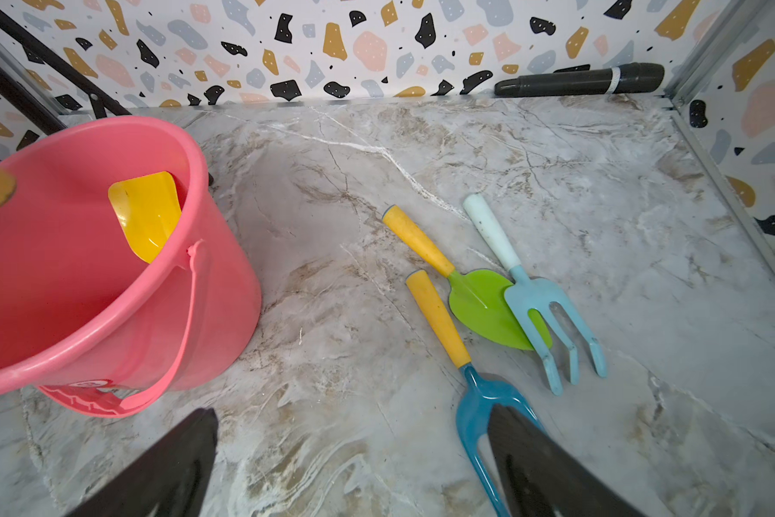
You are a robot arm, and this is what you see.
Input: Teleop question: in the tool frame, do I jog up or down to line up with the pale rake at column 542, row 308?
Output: down
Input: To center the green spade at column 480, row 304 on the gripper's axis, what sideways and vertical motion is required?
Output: 13.3 cm to the right / 9.5 cm down
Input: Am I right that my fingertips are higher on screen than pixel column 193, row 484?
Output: yes
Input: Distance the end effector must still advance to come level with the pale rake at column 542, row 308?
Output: 18.1 cm
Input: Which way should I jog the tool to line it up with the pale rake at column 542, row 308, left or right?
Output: right
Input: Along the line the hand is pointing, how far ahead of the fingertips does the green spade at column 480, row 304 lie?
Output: 19.8 cm
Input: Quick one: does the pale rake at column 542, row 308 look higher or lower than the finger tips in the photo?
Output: higher
